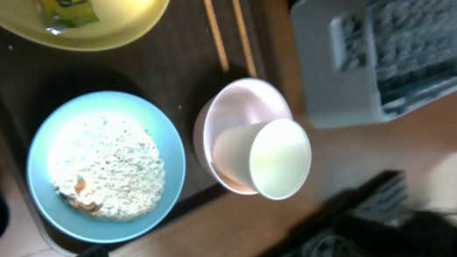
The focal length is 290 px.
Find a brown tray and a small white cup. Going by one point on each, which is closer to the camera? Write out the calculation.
Brown tray: pixel (163, 68), depth: about 28.7 cm
Small white cup: pixel (243, 157), depth: about 25.4 cm
Depths: 25.4 < 28.7
Closer to the camera: small white cup
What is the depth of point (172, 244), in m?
0.308
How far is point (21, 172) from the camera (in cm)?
22.7
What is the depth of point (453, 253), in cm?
30.0
